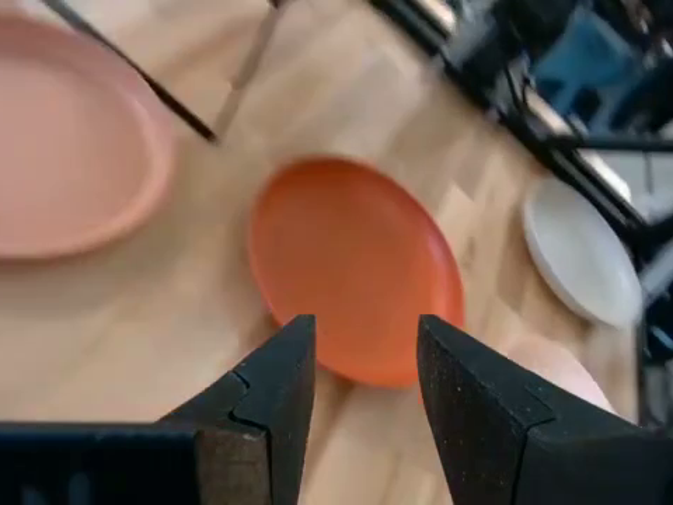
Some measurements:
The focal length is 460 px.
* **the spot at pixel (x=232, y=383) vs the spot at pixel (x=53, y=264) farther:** The spot at pixel (x=53, y=264).
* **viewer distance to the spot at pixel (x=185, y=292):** 29.9cm.
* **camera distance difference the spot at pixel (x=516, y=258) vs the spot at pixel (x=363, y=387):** 19.1cm.
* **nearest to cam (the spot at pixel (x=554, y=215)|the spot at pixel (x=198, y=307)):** The spot at pixel (x=198, y=307).
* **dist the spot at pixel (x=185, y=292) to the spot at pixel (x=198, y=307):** 1.3cm.
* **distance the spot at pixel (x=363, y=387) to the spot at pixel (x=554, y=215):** 41.4cm.
